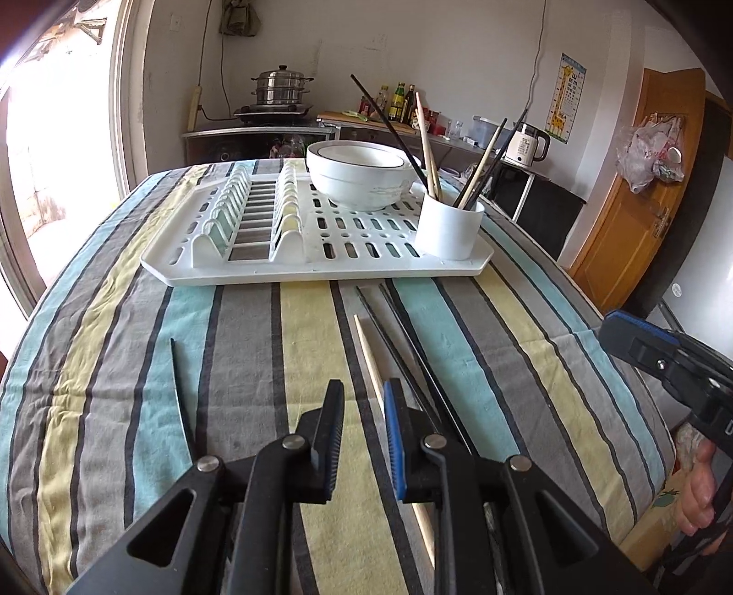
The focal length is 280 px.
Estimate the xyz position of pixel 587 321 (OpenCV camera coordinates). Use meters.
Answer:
(0.297, 0.010, 0.284)

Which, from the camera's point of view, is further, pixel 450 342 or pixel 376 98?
pixel 376 98

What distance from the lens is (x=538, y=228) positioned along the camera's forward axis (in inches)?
63.41

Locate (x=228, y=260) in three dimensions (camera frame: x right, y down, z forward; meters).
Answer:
(-0.126, -0.051, 0.243)

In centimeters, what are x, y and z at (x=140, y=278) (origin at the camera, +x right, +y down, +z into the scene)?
(-22.4, -3.7, 21.8)

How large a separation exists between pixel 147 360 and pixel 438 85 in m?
1.78

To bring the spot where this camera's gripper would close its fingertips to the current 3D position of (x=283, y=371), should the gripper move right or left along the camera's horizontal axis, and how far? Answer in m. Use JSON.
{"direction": "left", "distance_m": 0.052}

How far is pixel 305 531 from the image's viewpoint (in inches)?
4.36

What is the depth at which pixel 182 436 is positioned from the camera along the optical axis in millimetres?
132

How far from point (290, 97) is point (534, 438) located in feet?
4.86

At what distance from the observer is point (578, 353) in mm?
239

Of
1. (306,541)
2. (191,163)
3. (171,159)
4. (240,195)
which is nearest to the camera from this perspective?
(306,541)

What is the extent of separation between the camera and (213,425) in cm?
14.2

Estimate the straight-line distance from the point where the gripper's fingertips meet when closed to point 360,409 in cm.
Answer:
4.6

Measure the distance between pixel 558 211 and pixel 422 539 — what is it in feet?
6.84

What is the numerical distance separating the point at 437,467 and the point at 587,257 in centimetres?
230.2

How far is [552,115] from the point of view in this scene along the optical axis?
119.0cm

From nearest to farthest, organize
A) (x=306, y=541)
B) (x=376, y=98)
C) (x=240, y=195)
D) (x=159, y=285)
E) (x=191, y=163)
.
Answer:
(x=306, y=541)
(x=159, y=285)
(x=240, y=195)
(x=191, y=163)
(x=376, y=98)

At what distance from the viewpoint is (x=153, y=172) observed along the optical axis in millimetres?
823

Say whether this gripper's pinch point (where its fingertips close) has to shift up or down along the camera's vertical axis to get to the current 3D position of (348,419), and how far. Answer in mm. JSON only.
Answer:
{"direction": "down", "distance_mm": 29}

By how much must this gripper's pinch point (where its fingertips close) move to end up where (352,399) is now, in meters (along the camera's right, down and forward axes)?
(-0.005, 0.019, 0.043)

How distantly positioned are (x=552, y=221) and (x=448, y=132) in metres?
0.95

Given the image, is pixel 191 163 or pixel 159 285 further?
pixel 191 163

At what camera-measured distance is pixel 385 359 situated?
7.83 inches

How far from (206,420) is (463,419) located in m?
0.17

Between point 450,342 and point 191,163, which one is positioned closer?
point 450,342

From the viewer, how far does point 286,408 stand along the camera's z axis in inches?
6.34
